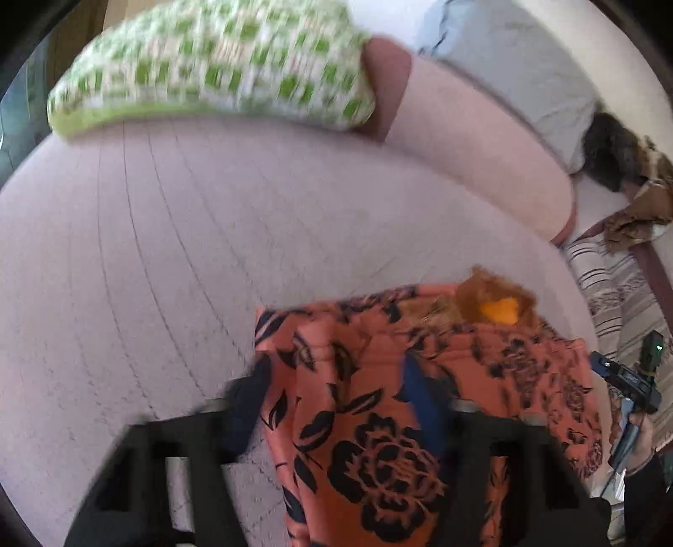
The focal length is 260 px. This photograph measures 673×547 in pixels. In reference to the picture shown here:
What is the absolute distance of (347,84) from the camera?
26.7 cm

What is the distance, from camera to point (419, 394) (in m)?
0.096

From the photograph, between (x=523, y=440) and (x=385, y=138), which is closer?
(x=523, y=440)

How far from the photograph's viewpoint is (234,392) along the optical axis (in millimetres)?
82

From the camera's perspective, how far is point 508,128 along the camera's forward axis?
37.4cm

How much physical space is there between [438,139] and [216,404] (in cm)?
53.0

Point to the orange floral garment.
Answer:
(379, 421)

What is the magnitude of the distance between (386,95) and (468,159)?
21.3cm

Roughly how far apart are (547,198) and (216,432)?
2.542 feet

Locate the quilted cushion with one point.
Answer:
(167, 252)

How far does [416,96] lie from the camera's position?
13.87 inches

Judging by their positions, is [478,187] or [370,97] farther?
[478,187]

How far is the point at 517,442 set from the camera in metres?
0.056

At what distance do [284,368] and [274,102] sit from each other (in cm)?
33.7

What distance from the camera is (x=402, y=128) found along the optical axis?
1.330 feet

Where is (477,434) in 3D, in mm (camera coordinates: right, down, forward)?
(43, 44, 62)

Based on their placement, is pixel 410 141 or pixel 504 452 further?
pixel 410 141

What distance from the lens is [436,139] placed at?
0.414 metres

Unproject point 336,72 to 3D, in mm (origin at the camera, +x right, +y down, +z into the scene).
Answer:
(-1, -283, 248)
